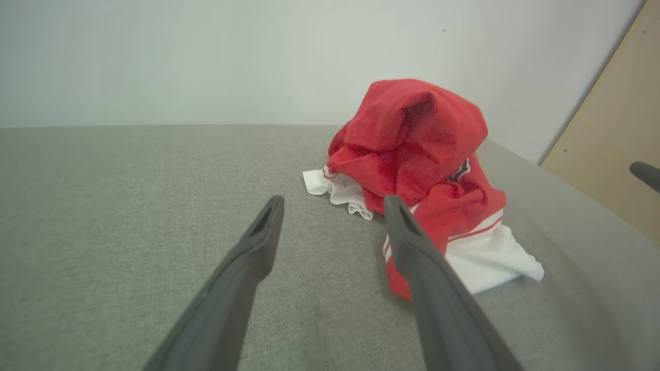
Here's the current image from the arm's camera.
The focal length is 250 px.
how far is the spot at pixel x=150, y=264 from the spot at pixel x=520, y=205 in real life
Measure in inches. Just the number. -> 16.8
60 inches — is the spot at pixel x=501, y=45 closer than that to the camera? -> yep
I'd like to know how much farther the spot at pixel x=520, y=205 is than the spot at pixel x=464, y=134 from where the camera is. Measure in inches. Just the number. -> 5.6
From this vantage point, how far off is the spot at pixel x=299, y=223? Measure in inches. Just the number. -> 9.2
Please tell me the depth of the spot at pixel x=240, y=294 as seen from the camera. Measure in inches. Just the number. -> 2.7
